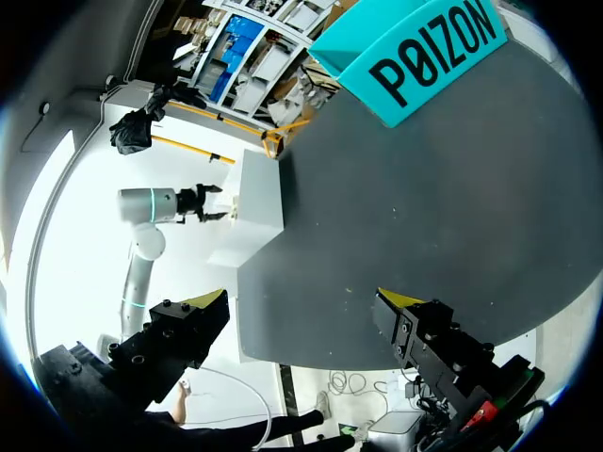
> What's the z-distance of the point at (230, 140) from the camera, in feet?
Roughly 6.7 feet.
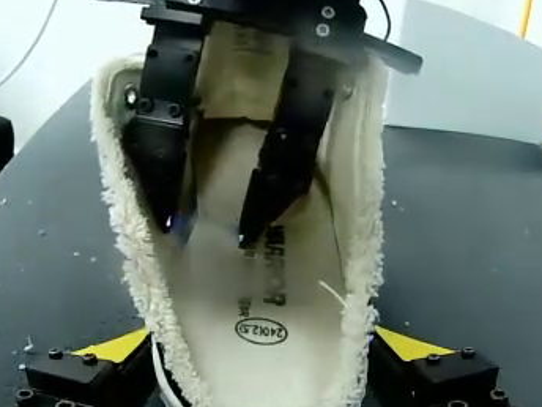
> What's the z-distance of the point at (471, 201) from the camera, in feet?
Roughly 0.8 feet.
